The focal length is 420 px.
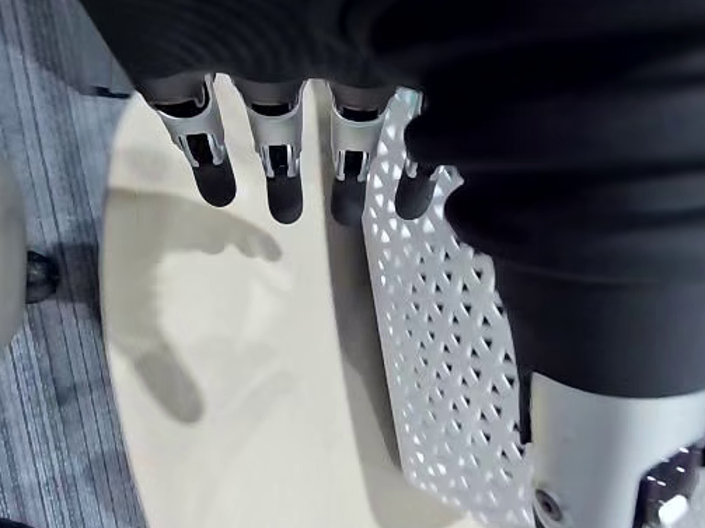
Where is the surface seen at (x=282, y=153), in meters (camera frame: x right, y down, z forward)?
(-0.023, -0.037, 0.145)

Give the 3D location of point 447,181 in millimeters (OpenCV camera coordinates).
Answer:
(36, -31, 161)

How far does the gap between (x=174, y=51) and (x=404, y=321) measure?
0.16 metres

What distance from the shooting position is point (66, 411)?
572mm

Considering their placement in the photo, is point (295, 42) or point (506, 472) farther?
point (506, 472)

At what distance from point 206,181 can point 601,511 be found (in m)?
0.14

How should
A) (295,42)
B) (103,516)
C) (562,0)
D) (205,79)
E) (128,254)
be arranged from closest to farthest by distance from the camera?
(562,0), (295,42), (205,79), (128,254), (103,516)

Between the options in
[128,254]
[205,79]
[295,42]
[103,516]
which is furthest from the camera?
[103,516]

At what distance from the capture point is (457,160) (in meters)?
0.06

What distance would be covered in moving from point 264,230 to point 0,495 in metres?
0.59

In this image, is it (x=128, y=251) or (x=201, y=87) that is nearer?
(x=201, y=87)

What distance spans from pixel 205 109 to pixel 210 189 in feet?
0.12

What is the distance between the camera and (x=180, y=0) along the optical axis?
6.5 cm

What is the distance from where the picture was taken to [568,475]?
0.236 ft

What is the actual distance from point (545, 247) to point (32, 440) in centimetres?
69.9

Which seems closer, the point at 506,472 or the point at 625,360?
the point at 625,360

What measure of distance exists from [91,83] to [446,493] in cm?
65.5

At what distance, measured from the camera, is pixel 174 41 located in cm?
7.5

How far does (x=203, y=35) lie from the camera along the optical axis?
0.07m

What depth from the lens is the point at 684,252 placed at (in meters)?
0.05

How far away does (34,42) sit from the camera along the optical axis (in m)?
0.56

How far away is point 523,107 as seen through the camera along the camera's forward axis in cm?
5.1

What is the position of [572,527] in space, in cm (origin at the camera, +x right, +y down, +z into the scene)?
(4.0, 4.8, 7.5)
